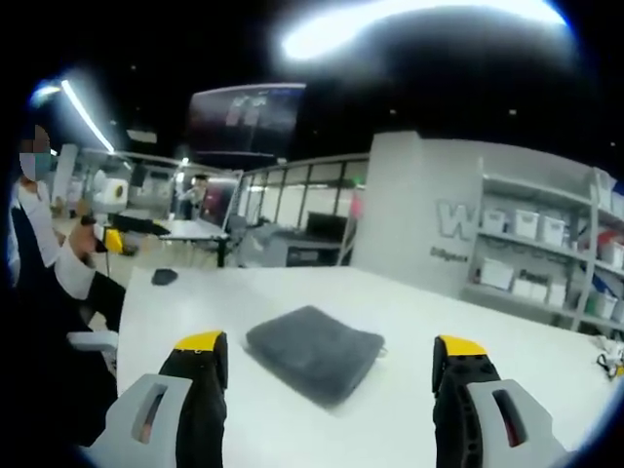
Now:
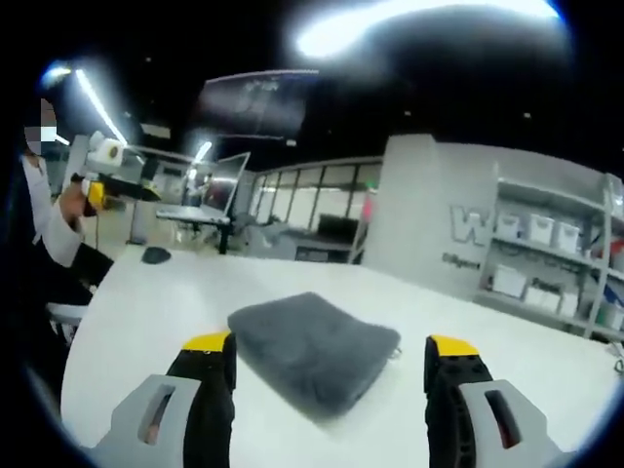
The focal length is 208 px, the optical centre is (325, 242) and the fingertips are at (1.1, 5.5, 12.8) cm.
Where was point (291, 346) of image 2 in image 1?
[299, 353]
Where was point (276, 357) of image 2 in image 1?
[289, 363]
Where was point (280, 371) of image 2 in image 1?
[294, 374]
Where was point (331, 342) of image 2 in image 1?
[330, 348]
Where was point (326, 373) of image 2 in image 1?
[329, 372]
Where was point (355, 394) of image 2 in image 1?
[351, 385]
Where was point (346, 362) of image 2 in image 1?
[344, 361]
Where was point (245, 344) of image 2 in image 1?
[263, 355]
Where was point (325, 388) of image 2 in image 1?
[329, 382]
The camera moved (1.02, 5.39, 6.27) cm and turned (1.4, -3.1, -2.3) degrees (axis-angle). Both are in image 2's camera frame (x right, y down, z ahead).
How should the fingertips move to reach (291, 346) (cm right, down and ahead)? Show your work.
In image 1: (299, 353)
Lens distortion: large, but it mostly cancels out here
Without the rotation = (299, 353) rotated by (-1.4, 3.1, 2.3) degrees = (306, 358)
Disparity in x = 306 − 291 = 15 px
Pixels from centre = 306 − 325 = -19 px
Depth = (focal length × move right − pixels from centre × move ahead) / disparity = (208 × 1.02 − (-19) × 6.27) / 15 = (212.16 − (-119.13)) / 15 = 331.29 / 15 = 22.1 cm
Right of the camera ≈ -4.1 cm
Down from the camera ≈ 12.3 cm
From the fingertips = (right, down, depth) − fingertips = (-4.1, 12.3, 22.1) − (1.1, 5.5, 12.8) = (-5.2, 6.8, 9.3) cm
Would closing now pinch that exact spot? no
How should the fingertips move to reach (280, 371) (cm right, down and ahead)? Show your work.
In image 1: (294, 374)
Lens distortion: large, but it mostly cancels out here
Without the rotation = (294, 374) rotated by (-1.4, 3.1, 2.3) degrees = (300, 379)
Disparity in x = 300 − 280 = 20 px
Pixels from centre = 300 − 325 = -25 px
Depth = (focal length × move right − pixels from centre × move ahead) / disparity = (208 × 1.02 − (-25) × 6.27) / 20 = (212.16 − (-156.75)) / 20 = 368.91 / 20 = 18.4 cm
Right of the camera ≈ -4.8 cm
Down from the camera ≈ 13.6 cm
From the fingertips = (right, down, depth) − fingertips = (-4.8, 13.6, 18.4) − (1.1, 5.5, 12.8) = (-5.9, 8.1, 5.6) cm
Would closing now pinch that exact spot? no
